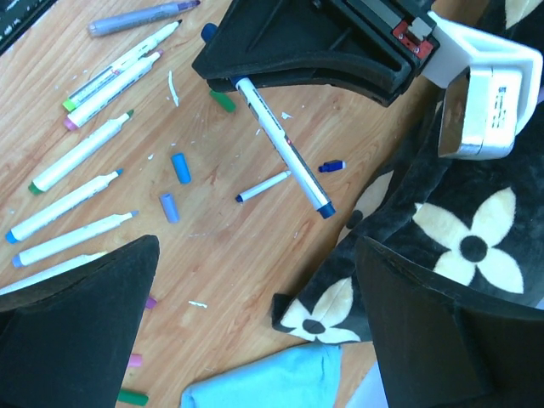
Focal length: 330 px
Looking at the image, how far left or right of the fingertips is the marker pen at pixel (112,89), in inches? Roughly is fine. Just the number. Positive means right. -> -5
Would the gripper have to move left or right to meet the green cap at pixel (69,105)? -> left
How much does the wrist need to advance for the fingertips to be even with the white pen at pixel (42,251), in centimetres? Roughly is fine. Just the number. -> 8
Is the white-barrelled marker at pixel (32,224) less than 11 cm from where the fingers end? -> nope
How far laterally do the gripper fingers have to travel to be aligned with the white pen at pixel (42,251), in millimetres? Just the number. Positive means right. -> -200
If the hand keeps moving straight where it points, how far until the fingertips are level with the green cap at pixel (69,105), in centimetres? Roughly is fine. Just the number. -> 16
